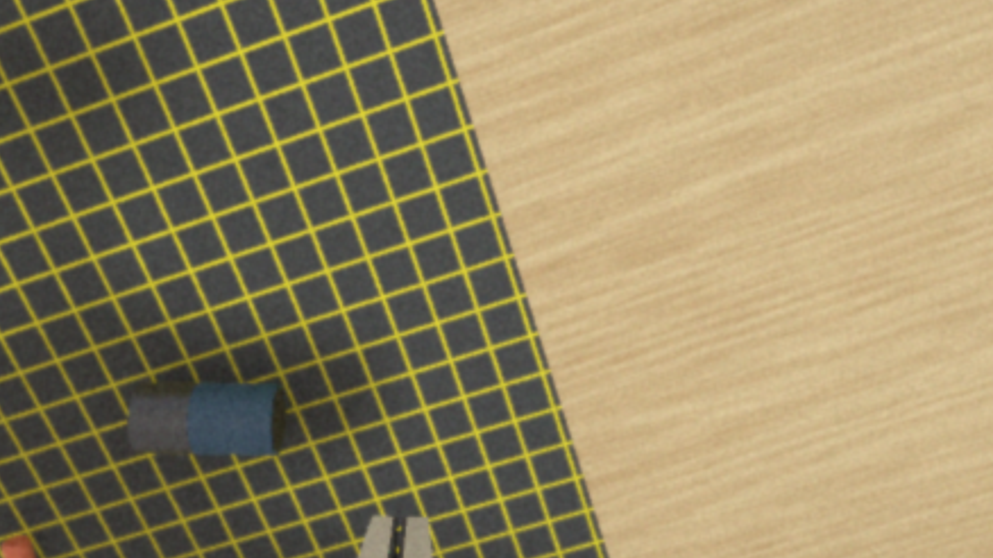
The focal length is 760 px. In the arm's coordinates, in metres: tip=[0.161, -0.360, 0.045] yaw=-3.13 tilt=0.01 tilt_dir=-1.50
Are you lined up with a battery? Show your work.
Battery: at (207, 418)
Where the gripper would land: (422, 353)
Gap right in the picture: about -0.073 m
Gap up in the picture: about -0.016 m
Picture right, in the arm's axes = (cos(yaw), sin(yaw)) = (cos(-3.13), sin(-3.13)) = (-1.000, -0.012)
Picture up, in the arm's axes = (-sin(yaw), cos(yaw)) = (0.012, -1.000)
Move = gap right * picture right + gap up * picture up = -0.073 * (-1.000, -0.012) + (-0.016) * (0.012, -1.000) = (0.073, 0.017) m
Target = tip + move = (0.161, -0.360) + (0.073, 0.017) = (0.234, -0.343) m
Distance to move = sqrt(0.073^2 + 0.017^2) = 0.075 m
Lined up (within 0.02 m)? 0.075 >= 0.02, so no
